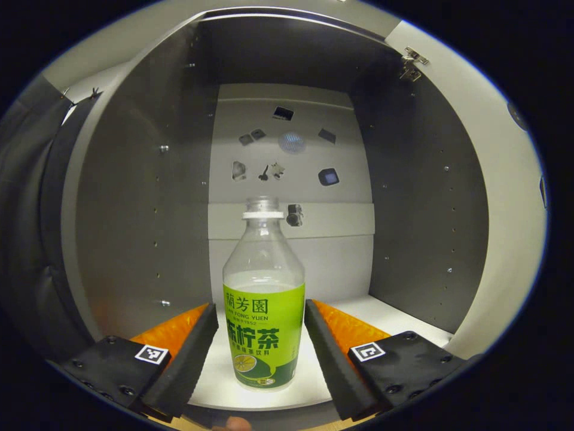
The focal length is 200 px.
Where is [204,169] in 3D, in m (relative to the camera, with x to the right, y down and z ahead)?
(-0.149, -0.099, 0.320)

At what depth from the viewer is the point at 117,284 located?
78 mm

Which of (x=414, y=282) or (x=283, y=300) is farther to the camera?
(x=414, y=282)

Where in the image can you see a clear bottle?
(264,299)

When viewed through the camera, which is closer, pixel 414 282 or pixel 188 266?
pixel 188 266

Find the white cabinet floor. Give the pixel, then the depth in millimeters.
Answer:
[391,311], 287 millimeters

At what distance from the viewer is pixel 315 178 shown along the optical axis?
16.12 inches

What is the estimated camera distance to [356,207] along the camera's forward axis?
0.409m

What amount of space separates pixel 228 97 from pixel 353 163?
37.2cm

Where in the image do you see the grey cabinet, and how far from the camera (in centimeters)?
(140, 197), 11.8 centimeters

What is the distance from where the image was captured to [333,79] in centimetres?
39.4

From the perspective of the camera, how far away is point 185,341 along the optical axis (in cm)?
7.7

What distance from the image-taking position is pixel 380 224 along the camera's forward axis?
0.382 meters

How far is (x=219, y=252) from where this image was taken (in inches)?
13.72

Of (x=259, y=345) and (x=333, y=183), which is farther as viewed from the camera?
(x=333, y=183)

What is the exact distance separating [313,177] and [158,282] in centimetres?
36.2

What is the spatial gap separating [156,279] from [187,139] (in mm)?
205

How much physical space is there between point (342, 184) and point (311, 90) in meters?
0.334

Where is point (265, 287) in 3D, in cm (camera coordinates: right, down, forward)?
(-1.2, 5.2, 11.2)

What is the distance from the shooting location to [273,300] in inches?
4.37
